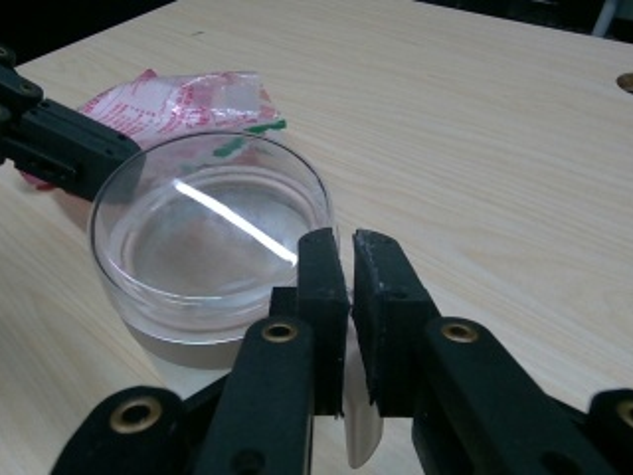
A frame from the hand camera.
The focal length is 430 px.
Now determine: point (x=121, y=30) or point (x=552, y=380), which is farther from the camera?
Point (x=121, y=30)
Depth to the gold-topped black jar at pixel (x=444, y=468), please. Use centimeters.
This image doesn't seem to have a gold-topped black jar in it.
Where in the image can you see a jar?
(x=210, y=244)
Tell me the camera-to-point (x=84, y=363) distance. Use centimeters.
Approximately 21.6 centimeters
